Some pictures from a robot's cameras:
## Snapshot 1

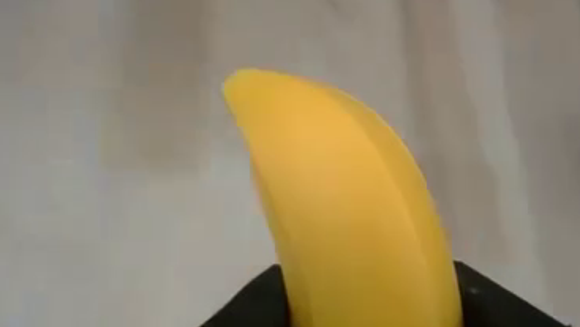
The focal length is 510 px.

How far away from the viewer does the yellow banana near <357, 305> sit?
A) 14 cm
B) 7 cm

B) 7 cm

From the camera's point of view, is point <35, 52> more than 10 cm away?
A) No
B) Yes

B) Yes

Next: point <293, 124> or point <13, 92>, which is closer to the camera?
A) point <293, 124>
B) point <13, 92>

A) point <293, 124>

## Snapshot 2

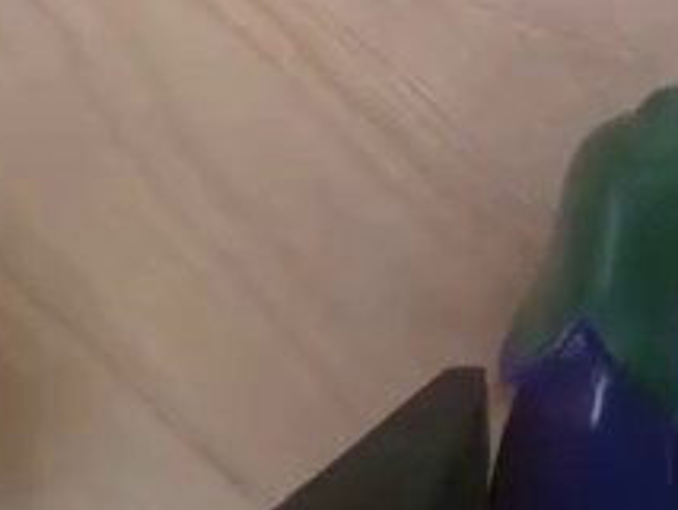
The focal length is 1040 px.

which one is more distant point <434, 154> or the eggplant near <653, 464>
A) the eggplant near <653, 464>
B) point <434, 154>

B) point <434, 154>

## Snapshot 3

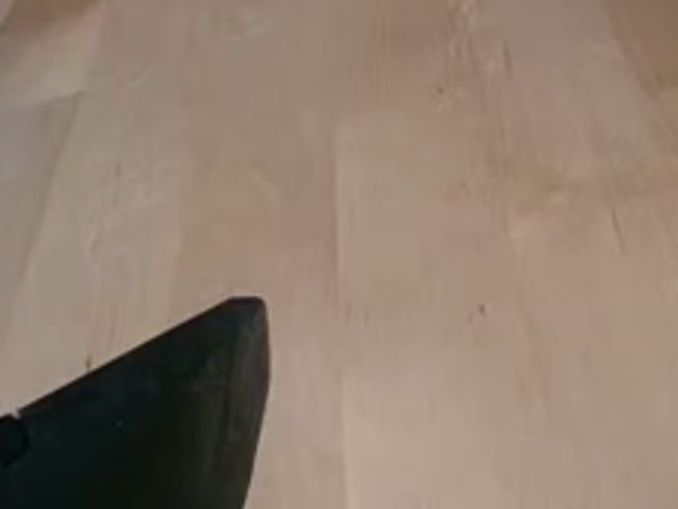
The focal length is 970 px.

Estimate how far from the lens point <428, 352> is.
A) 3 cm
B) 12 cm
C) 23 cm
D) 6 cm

C) 23 cm

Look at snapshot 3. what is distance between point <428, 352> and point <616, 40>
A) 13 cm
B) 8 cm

A) 13 cm

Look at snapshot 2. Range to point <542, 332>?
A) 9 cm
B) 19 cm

A) 9 cm

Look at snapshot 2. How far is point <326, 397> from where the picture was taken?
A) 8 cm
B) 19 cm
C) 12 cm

C) 12 cm

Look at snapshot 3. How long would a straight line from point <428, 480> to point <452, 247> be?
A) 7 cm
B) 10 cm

A) 7 cm

